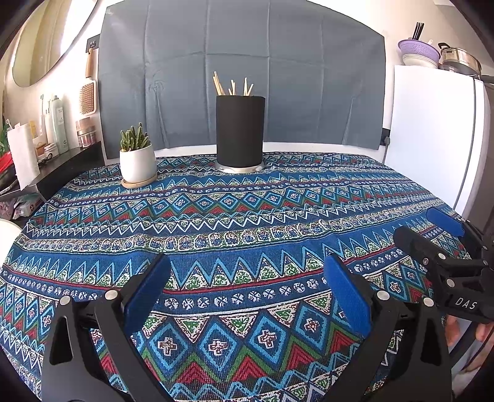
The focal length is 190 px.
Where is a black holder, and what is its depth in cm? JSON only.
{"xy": [239, 115], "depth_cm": 34.8}
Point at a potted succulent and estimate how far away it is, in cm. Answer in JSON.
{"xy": [138, 159], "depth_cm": 30.9}
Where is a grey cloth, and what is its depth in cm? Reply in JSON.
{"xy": [316, 63], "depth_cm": 51.5}
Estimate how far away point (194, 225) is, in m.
0.236
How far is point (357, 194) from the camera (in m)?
0.332
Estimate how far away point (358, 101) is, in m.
0.608
